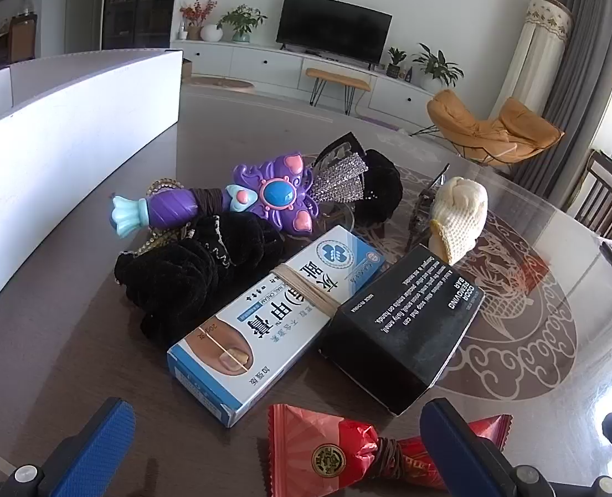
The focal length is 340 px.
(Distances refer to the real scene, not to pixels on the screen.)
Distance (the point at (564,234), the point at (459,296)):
0.534 meters.
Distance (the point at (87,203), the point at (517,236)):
0.585 meters.
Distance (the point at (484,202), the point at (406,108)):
2.628 meters.
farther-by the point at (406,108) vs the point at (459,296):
2.388 meters.
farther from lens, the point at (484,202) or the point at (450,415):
The point at (484,202).
